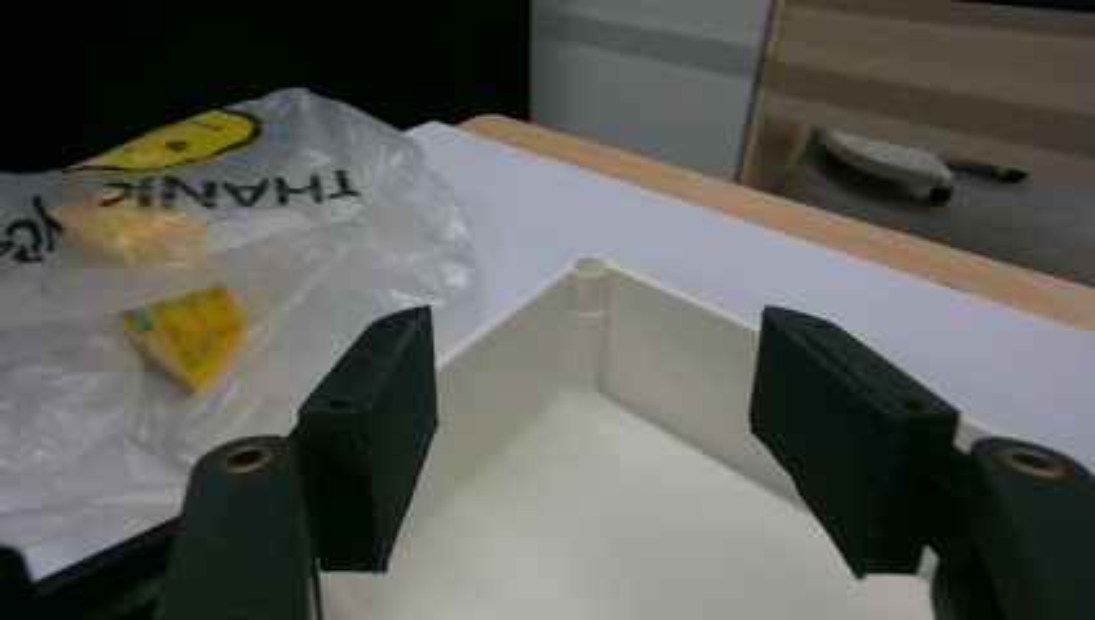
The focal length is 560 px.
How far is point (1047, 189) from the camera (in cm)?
170.1
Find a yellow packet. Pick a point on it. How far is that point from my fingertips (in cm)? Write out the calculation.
Where the fingertips would meet: pixel (591, 342), depth ≈ 11.2 cm
Yellow packet: pixel (189, 334), depth ≈ 30.5 cm
Forward = object depth - fingertip depth = 30.5 - 11.2 = 19.3 cm
Right of the fingertips ≈ -20.4 cm
Down from the fingertips ≈ 0.7 cm
Straight-line distance = √(forward² + right² + down²) = √(19.3² + (-20.4)² + 0.7²) = 28.1 cm
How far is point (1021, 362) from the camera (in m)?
0.337
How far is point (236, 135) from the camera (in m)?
0.339
